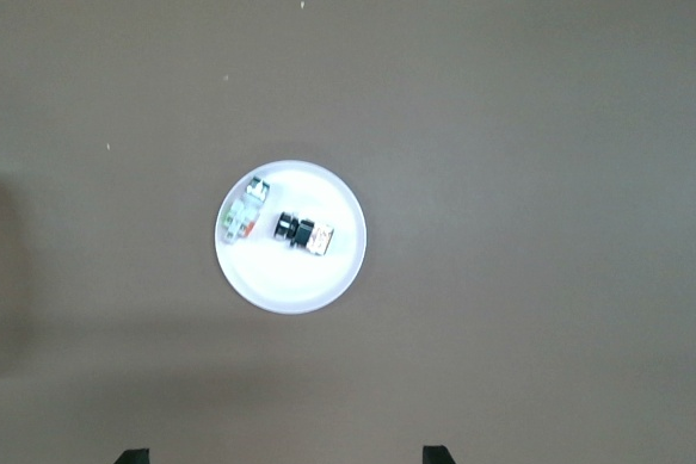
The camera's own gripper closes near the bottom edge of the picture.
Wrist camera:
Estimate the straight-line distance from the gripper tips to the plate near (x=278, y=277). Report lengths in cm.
42.7

